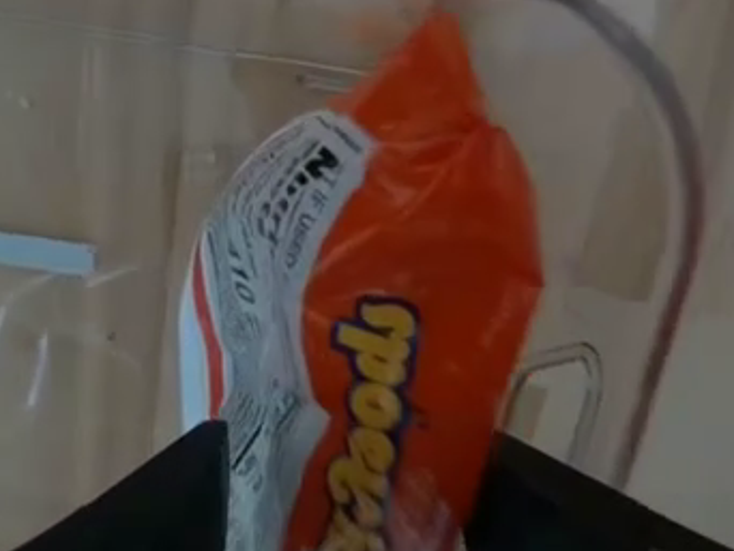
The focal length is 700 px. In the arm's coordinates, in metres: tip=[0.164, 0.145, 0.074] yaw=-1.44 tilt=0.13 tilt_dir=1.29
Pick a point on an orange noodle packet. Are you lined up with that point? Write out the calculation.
Orange noodle packet: at (350, 393)
Going straight down, the gripper lands at: (356, 457)
Gap right in the picture ≈ -0.001 m
Gap up in the picture ≈ 0.017 m
Picture right, in the arm's axes = (cos(yaw), sin(yaw)) = (cos(-1.44), sin(-1.44)) = (0.130, -0.991)
Picture up, in the arm's axes = (-sin(yaw), cos(yaw)) = (0.991, 0.130)
Move = gap right · picture right + gap up · picture up = -0.001 · (0.130, -0.991) + 0.017 · (0.991, 0.130) = (0.017, 0.003) m
Target = tip + move = (0.164, 0.145) + (0.017, 0.003) = (0.181, 0.148) m
Distance to move = √(0.017² + 0.003²) = 0.017 m
Lined up (within 0.02 m)? 0.017 < 0.02, so yes
